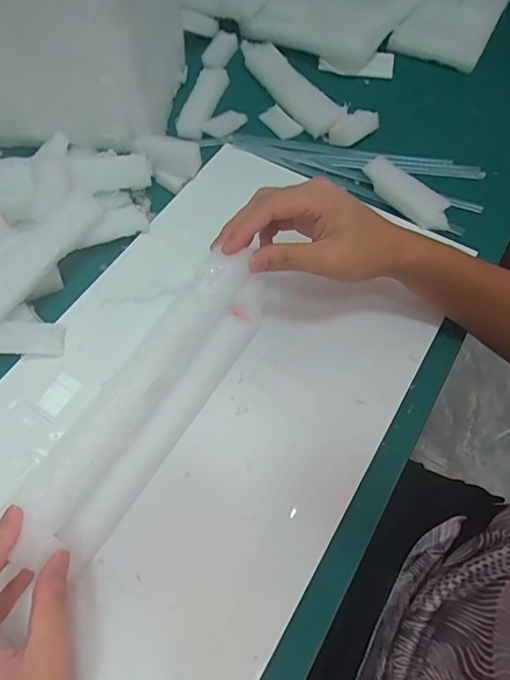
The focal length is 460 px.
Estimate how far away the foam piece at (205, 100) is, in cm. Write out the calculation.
Edges: (219, 68), (183, 138)
Actual size ≈ 9.7 cm
Size in the image = √((219 − 183)² + (138 − 68)²) = 79 px
Distance = focal length × actual size / size in the image = 460 × 9.7 / 79 = 56.5 cm
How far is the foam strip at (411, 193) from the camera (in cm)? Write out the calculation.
Edges: (362, 169), (448, 226)
Actual size ≈ 10.7 cm
Size in the image = √((448 − 362)² + (226 − 169)²) = 103 px
Distance = focal length × actual size / size in the image = 460 × 10.7 / 103 = 47.8 cm
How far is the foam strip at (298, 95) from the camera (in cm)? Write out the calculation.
Edges: (241, 43), (332, 125)
Actual size ≈ 15.1 cm
Size in the image = √((332 − 241)² + (125 − 43)²) = 122 px
Distance = focal length × actual size / size in the image = 460 × 15.1 / 122 = 56.9 cm
